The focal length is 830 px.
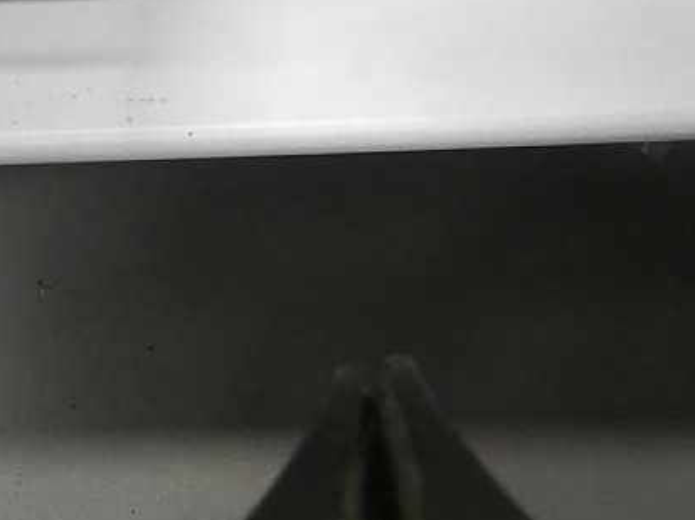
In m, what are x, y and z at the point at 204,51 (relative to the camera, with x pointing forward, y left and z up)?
(0.424, 0.074, 0.108)

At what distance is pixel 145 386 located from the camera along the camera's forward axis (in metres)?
1.154

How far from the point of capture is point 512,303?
1.120 m

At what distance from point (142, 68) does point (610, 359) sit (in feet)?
2.709

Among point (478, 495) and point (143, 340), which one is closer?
point (478, 495)

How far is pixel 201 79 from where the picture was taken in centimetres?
41.9

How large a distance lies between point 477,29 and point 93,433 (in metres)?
0.904

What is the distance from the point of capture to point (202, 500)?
43.36 inches

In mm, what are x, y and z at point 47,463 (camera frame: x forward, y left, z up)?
(1138, 397, -268)

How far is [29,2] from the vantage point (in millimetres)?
443

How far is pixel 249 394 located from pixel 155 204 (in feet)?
1.035

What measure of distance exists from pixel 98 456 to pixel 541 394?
1.930ft

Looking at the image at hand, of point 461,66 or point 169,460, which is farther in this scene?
point 169,460

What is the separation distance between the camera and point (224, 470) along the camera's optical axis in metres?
1.110

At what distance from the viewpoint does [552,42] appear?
0.407 metres

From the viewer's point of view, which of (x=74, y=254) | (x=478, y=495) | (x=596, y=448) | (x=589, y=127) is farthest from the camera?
(x=74, y=254)

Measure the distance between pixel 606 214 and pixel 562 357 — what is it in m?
0.209

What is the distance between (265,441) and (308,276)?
0.746 ft

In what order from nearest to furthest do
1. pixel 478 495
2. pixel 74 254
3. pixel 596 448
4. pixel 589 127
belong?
pixel 478 495 → pixel 589 127 → pixel 596 448 → pixel 74 254

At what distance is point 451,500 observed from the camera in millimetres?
78

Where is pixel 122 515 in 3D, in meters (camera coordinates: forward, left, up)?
(1.107, 0.290, -0.327)

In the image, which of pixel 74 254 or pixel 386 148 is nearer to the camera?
pixel 386 148

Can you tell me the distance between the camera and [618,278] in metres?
1.109
